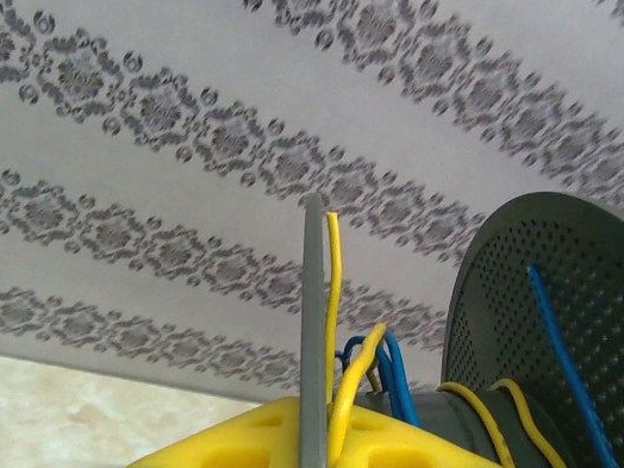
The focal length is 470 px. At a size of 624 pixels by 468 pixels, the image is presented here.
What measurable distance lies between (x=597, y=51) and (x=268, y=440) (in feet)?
1.491

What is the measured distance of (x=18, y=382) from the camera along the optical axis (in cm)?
49.1

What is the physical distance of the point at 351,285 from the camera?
528mm

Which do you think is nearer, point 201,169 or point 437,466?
point 437,466

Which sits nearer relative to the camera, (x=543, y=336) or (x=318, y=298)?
(x=318, y=298)

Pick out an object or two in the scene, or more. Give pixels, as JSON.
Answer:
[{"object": "blue wire", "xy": [571, 380]}]

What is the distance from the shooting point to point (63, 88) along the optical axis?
352 millimetres

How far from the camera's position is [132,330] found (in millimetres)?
517

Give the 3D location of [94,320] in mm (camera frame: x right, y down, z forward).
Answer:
(-234, 94, 499)

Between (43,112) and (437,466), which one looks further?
(43,112)

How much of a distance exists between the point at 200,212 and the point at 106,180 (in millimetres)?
85

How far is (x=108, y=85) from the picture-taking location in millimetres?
356

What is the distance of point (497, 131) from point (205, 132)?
0.263 metres

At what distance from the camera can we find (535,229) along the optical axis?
139 millimetres

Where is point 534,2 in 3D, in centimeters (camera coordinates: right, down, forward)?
(17.3, -18.0, 36.8)

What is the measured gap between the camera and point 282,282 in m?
0.510

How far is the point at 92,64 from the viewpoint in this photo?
1.132 ft

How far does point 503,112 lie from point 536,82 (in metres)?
0.035
